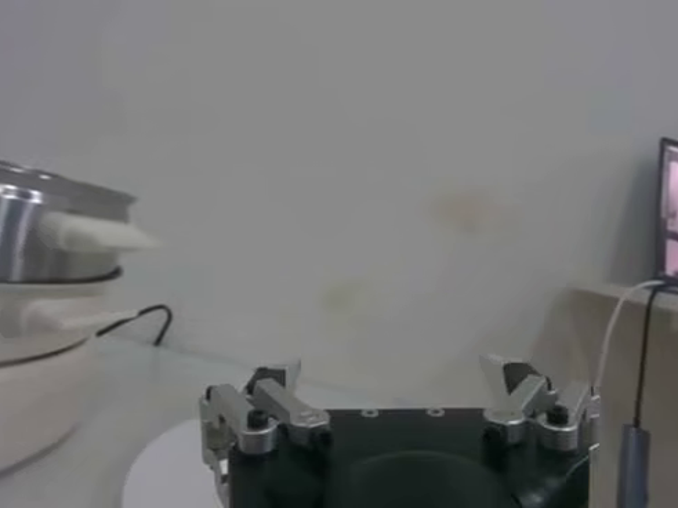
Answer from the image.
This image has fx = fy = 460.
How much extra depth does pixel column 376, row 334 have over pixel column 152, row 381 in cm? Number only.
13.4
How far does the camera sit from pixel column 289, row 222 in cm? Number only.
71.0
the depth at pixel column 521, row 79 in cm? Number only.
69.0
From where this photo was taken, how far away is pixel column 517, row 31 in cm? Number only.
68.8
